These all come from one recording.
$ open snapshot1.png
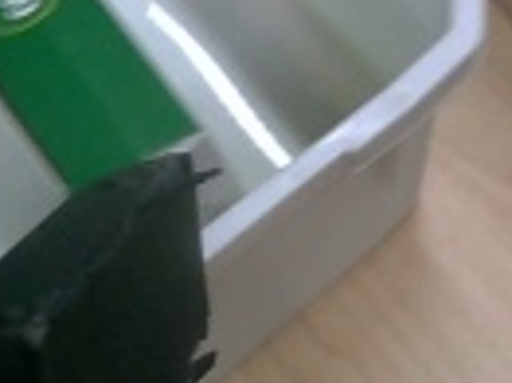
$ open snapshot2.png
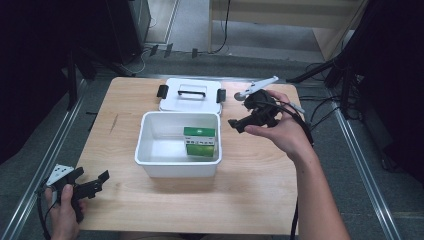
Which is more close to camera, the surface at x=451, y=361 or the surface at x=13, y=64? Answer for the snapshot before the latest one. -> The surface at x=13, y=64.
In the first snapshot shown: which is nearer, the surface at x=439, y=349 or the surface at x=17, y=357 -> The surface at x=17, y=357.
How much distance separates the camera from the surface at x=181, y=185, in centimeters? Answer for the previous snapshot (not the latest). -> 9.4 centimetres.
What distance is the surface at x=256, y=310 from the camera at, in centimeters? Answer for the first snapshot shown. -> 25.6 centimetres.
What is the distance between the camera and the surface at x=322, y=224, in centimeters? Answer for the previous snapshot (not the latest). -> 23.8 centimetres.
